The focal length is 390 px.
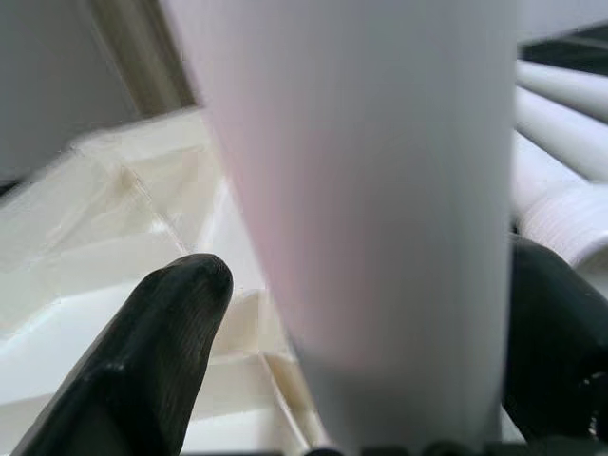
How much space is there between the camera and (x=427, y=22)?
0.038 meters

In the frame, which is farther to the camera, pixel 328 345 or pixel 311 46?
pixel 328 345

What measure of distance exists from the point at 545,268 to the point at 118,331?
75 mm

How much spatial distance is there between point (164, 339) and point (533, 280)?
0.213 ft

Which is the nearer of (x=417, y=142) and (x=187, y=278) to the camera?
(x=417, y=142)

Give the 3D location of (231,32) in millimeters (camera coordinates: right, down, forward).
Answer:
(-8, -21, 42)

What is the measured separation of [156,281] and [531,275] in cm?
7.1

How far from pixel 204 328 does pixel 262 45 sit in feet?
0.194

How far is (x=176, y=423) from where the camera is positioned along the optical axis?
0.215 ft

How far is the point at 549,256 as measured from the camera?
0.233 feet

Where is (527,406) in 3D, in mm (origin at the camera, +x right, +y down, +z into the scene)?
(38, 31, 64)

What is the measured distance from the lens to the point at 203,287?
3.22 inches

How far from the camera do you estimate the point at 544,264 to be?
0.068 metres

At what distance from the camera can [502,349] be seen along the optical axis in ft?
0.214

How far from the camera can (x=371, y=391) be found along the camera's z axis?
2.38 inches

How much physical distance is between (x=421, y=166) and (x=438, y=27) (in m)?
0.015

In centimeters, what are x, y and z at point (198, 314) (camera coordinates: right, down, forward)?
(-2.2, 1.9, 7.8)

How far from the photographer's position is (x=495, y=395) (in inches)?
2.66

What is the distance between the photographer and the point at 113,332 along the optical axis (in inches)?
2.50
